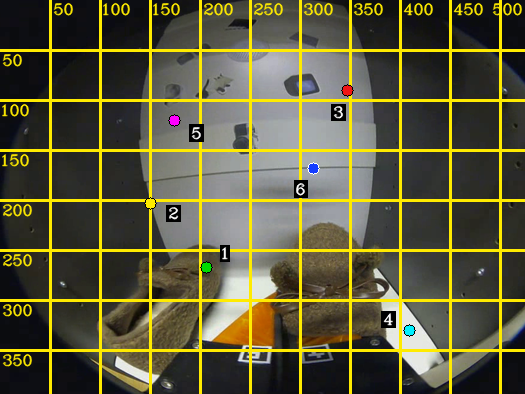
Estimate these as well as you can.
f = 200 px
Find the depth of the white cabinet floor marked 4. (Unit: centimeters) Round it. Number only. 11
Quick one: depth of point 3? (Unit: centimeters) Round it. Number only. 21
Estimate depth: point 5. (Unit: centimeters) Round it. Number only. 23
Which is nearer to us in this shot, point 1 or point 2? point 1
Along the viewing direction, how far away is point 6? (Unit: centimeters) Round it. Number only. 25
